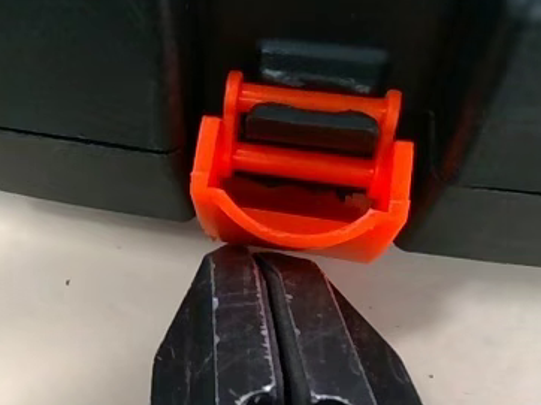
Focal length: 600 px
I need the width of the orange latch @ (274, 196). roughly 1.1 inches
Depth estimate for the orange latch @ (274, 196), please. roughly 3.2 inches
